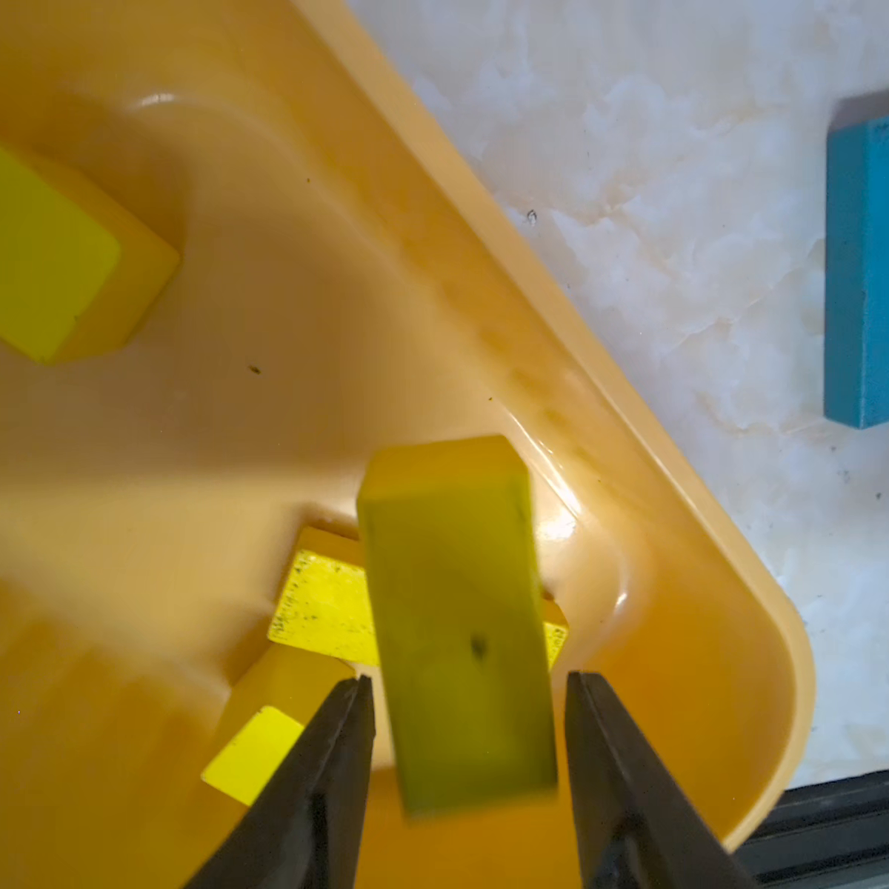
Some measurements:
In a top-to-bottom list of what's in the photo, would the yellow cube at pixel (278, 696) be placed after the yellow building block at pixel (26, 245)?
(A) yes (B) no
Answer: A
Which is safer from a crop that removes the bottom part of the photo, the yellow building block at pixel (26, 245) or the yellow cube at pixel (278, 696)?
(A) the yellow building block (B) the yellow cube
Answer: A
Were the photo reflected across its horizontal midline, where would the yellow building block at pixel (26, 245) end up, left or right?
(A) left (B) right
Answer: A
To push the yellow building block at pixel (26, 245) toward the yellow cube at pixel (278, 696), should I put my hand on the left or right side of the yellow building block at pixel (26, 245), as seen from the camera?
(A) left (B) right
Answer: A
